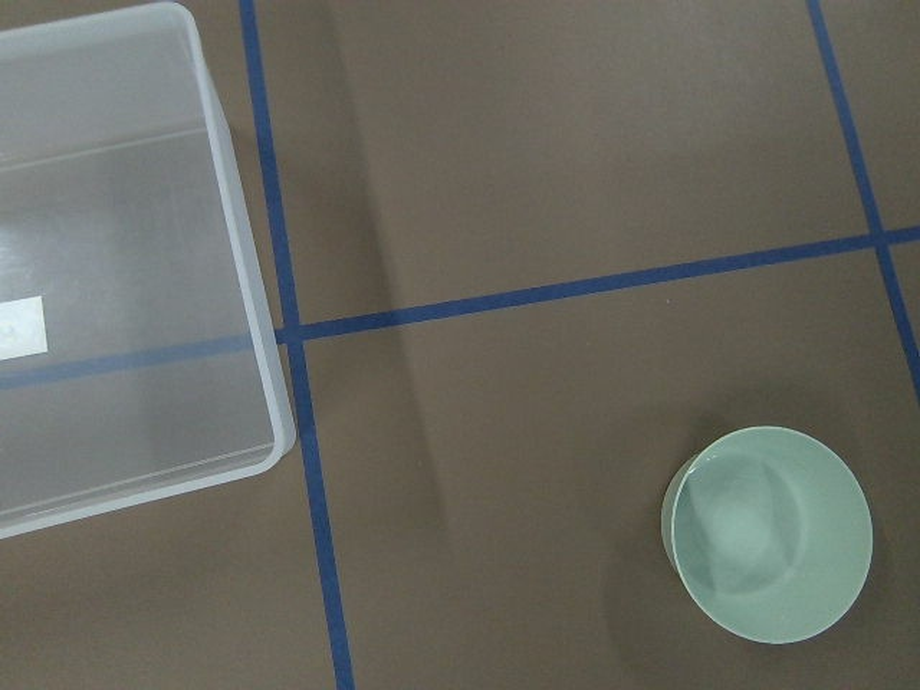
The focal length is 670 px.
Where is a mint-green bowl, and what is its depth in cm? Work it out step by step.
Pixel: (765, 513)
Endpoints: (687, 590), (855, 479)
Size in pixels = sqrt((855 - 687)**2 + (590 - 479)**2) = 201 px
Physical size ~ 12.0 cm
Distance = focal length * physical size / size in pixels = 670 * 12.0 / 201 = 40.0 cm
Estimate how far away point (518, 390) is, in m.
0.420
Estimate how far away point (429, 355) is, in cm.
41.9
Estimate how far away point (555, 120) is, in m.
0.450
